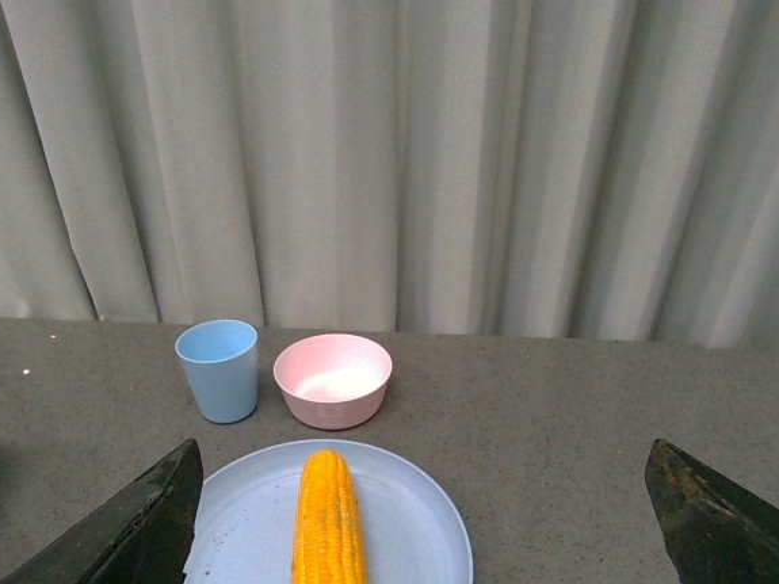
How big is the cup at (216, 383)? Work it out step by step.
Actual size ≈ 10.4 cm
Opposite edges: (216, 320), (216, 422)
Size in the image = 422 − 320 = 102 px
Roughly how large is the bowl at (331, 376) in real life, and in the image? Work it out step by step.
Actual size ≈ 11.5 cm
Opposite edges: (277, 381), (388, 381)
Size in the image = 388 − 277 = 111 px
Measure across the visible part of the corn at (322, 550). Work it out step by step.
Actual size ≈ 4.7 cm
Opposite edges: (294, 550), (363, 550)
Size in the image = 363 − 294 = 69 px
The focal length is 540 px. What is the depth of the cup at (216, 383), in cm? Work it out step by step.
Distance from the camera = focal length × actual size / size in the image = 540 × 10.4 / 102 = 55.1 cm
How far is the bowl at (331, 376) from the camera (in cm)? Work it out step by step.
Distance from the camera = focal length × actual size / size in the image = 540 × 11.5 / 111 = 55.9 cm
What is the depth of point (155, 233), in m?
0.673
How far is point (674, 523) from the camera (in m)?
0.091
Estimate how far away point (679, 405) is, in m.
0.565
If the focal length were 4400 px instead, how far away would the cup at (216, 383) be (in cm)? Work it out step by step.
Distance from the camera = focal length × actual size / size in the image = 4400 × 10.4 / 102 = 448.6 cm
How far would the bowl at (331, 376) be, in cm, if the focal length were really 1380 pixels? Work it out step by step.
Distance from the camera = focal length × actual size / size in the image = 1380 × 11.5 / 111 = 143.0 cm
